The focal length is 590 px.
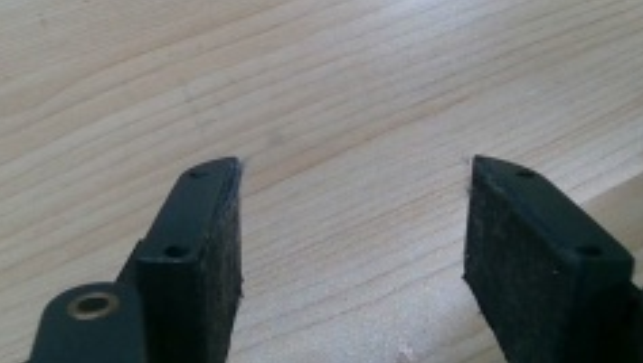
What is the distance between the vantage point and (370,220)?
17.3 cm

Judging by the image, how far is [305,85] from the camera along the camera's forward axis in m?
0.204

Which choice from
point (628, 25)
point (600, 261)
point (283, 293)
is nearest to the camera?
point (600, 261)

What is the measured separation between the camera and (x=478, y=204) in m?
0.109

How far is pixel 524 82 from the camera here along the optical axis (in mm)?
201

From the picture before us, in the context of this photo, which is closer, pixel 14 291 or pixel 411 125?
pixel 14 291

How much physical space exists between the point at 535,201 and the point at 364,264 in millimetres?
81

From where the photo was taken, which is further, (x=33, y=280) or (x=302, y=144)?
(x=302, y=144)

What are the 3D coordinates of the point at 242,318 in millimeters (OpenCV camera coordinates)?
(-21, 37, 158)

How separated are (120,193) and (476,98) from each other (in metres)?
0.119

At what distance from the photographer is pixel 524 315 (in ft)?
0.286

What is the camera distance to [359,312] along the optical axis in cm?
15.8

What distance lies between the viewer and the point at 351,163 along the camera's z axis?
0.185 metres

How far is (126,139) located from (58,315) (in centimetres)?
13.6

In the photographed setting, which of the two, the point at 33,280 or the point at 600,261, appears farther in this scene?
the point at 33,280

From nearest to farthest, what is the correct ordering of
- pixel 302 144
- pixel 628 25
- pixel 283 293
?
pixel 283 293 → pixel 302 144 → pixel 628 25

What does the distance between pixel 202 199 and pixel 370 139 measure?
4.22 inches

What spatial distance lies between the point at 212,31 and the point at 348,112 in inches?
2.61

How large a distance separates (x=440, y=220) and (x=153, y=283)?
0.373 feet

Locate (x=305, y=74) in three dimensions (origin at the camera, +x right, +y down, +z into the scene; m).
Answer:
(-0.006, -0.038, 0.208)

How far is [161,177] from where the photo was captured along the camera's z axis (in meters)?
0.185

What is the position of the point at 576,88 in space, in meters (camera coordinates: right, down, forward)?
(0.085, -0.031, 0.199)

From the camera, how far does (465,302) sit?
15.8cm
